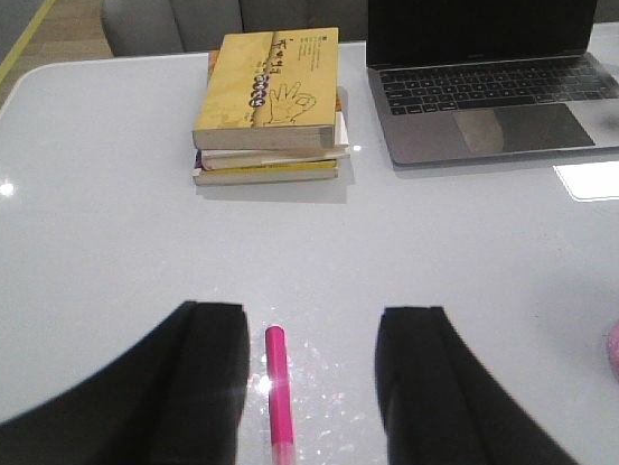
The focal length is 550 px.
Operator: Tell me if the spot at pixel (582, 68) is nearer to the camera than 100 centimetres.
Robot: Yep.
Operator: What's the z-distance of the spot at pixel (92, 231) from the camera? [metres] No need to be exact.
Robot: It's roughly 0.55 metres from the lens.
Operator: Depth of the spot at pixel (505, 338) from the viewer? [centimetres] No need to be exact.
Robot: Somewhere near 44 centimetres.
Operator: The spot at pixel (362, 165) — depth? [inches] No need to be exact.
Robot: That's 24 inches.
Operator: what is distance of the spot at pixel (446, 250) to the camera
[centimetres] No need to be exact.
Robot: It's about 51 centimetres away.
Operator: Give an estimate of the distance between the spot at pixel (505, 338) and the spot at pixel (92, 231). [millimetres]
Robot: It comes to 395 millimetres.
